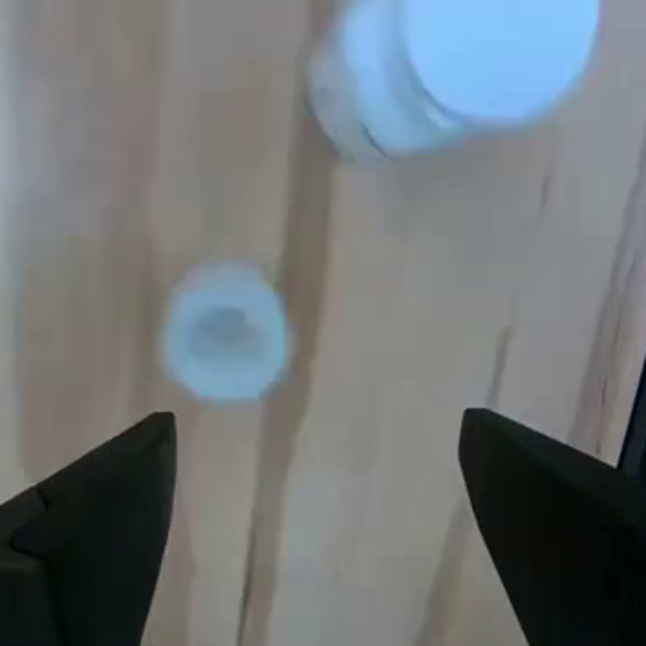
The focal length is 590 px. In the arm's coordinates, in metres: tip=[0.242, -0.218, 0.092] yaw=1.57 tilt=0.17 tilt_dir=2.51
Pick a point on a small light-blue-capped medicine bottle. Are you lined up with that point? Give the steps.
Small light-blue-capped medicine bottle: pixel (220, 330)
Where the gripper would land: (265, 331)
Gap right in the picture ~ -0.016 m
Gap up in the picture ~ 0.012 m
Picture right, in the arm's axes = (cos(yaw), sin(yaw)) = (cos(1.57), sin(1.57)) = (0.001, 1.000)
Picture up, in the arm's axes = (-sin(yaw), cos(yaw)) = (-1.000, 0.001)
Move = gap right * picture right + gap up * picture up = -0.016 * (0.001, 1.000) + 0.012 * (-1.000, 0.001) = (-0.012, -0.016) m
New position = tip + move = (0.242, -0.218) + (-0.012, -0.016) = (0.230, -0.234) m
Distance to move = sqrt((-0.012)**2 + (-0.016)**2) = 0.02000 m
Lined up (within 0.02 m)? 0.02000 >= 0.02, so no
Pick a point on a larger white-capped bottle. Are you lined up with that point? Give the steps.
Larger white-capped bottle: pixel (467, 59)
Where the gripper would land: (265, 331)
Gap right in the picture ~ 0.030 m
Gap up in the picture ~ 0.069 m
Picture right, in the arm's axes = (cos(yaw), sin(yaw)) = (cos(1.57), sin(1.57)) = (0.001, 1.000)
Picture up, in the arm's axes = (-sin(yaw), cos(yaw)) = (-1.000, 0.001)
Move = gap right * picture right + gap up * picture up = 0.030 * (0.001, 1.000) + 0.069 * (-1.000, 0.001) = (-0.069, 0.030) m
New position = tip + move = (0.242, -0.218) + (-0.069, 0.030) = (0.173, -0.188) m
Distance to move = sqrt((-0.069)**2 + 0.030**2) = 0.075 m
Lined up (within 0.02 m)? 0.075 >= 0.02, so no
